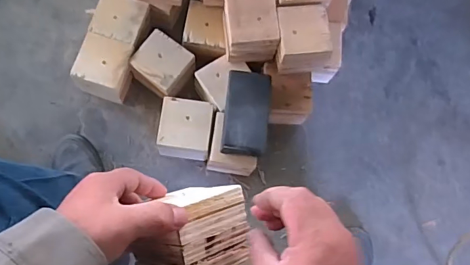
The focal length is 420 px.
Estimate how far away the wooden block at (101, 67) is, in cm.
82.5
